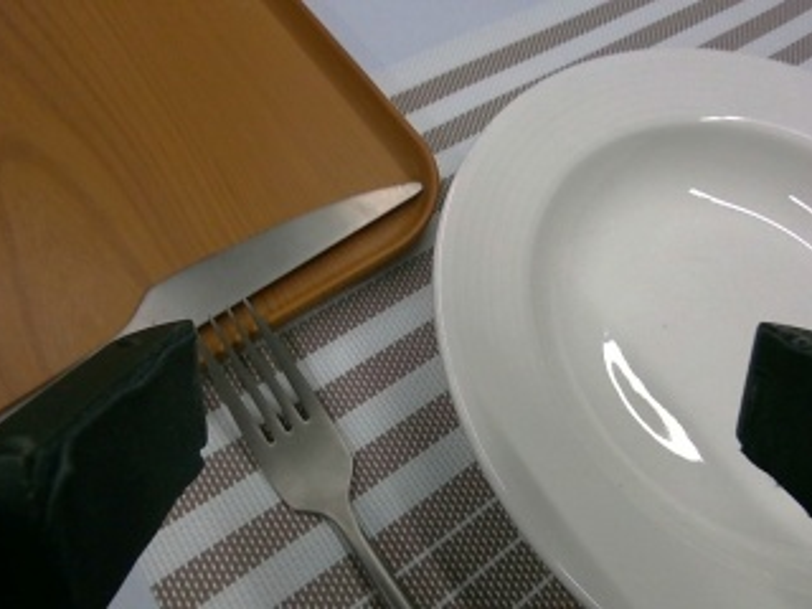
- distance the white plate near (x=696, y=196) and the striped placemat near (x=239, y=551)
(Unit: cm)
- Best guess: 19.5 cm.
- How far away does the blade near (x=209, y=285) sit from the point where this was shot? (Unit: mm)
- Roughly 173 mm from the viewpoint.
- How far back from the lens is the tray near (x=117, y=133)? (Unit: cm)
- The depth is 20.1 cm.
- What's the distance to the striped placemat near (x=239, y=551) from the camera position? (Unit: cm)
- It's 14.9 cm away.
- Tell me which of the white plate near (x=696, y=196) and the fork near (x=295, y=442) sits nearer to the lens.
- The fork is in front.
